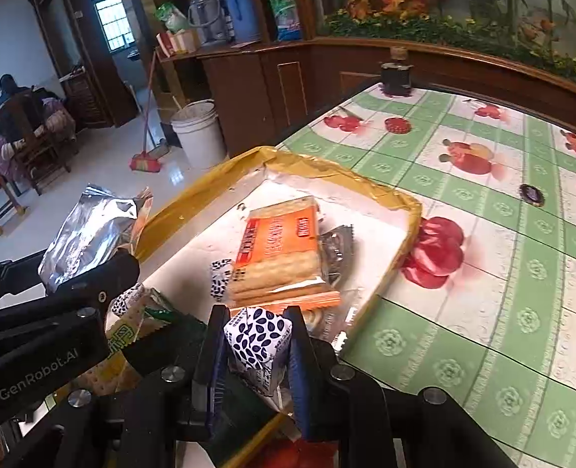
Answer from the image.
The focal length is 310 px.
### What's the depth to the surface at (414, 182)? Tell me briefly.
Close to 32.1 centimetres.

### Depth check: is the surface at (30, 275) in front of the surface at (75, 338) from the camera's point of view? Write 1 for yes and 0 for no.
0

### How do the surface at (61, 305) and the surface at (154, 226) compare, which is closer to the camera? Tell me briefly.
Pretty sure it's the surface at (61, 305).

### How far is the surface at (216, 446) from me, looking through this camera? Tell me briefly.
13.9 centimetres or so.

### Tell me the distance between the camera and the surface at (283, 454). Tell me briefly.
It's about 15.0 centimetres away.

